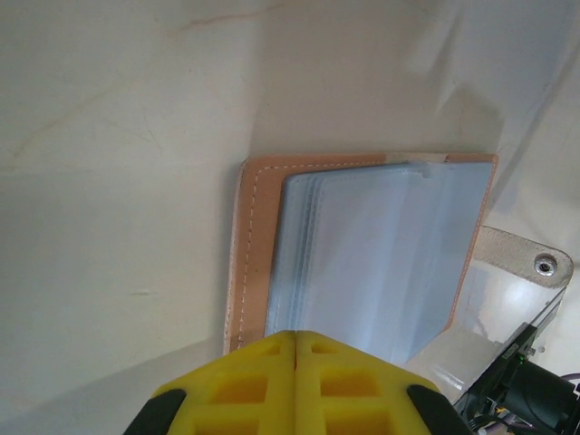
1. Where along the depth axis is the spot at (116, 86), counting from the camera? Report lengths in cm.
6.4 centimeters
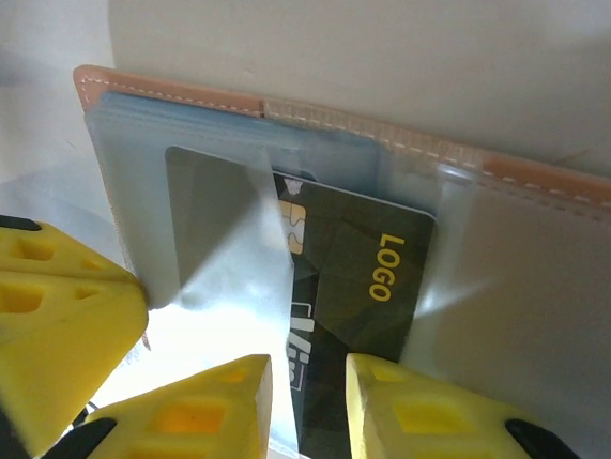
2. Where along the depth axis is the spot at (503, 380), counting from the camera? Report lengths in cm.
7.9 centimeters
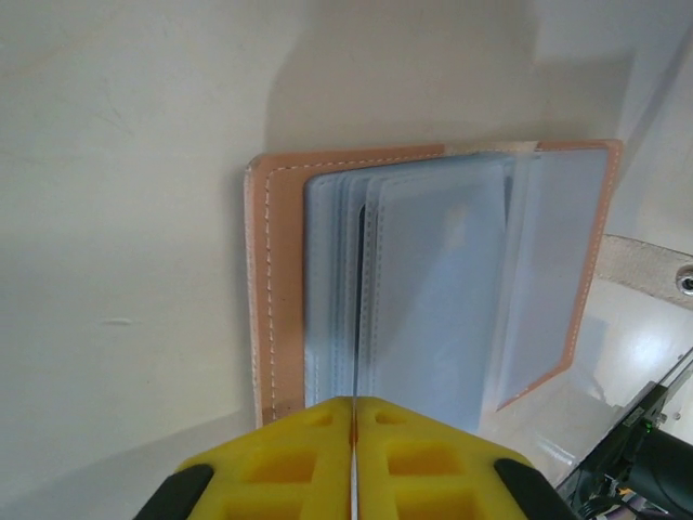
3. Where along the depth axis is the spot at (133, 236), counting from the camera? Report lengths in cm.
7.2 centimeters
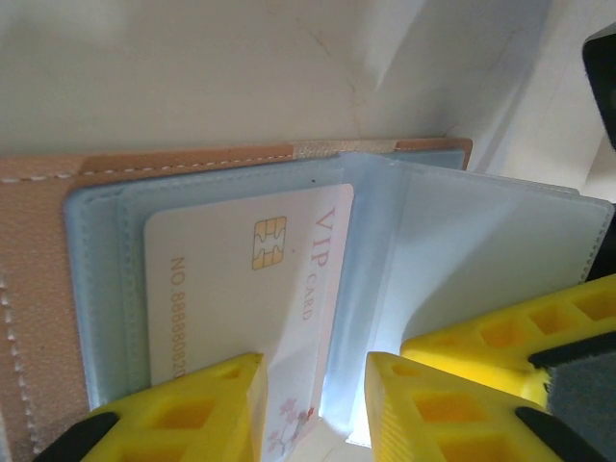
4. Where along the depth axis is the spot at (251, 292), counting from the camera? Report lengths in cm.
8.7 centimeters
